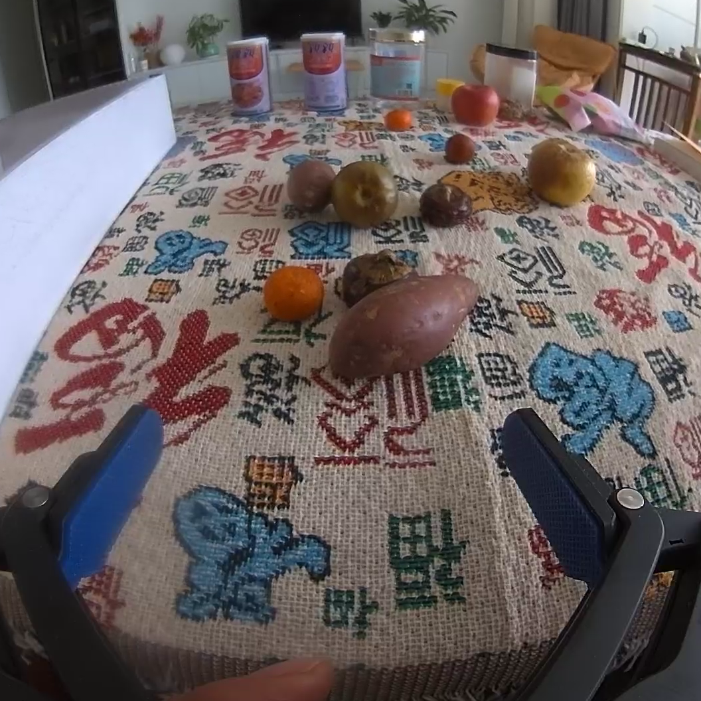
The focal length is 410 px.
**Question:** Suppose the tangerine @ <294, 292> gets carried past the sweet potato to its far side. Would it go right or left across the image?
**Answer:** right

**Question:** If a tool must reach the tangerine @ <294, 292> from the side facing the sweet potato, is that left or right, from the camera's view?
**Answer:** right

